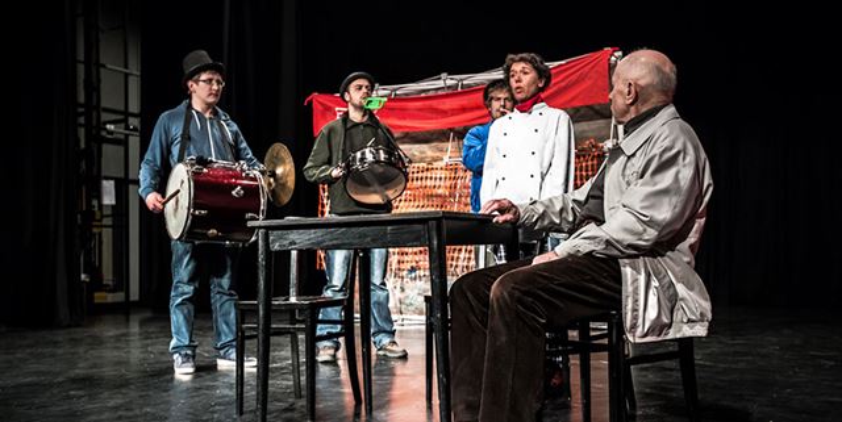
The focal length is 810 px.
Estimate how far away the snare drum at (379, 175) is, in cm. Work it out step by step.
Opposite edges: (343, 176), (407, 176)
True size ≈ 29.4 cm
Size in pixels = 407 − 343 = 64 px
Depth = focal length × true size / size in pixels = 810 × 29.4 / 64 = 372.1 cm
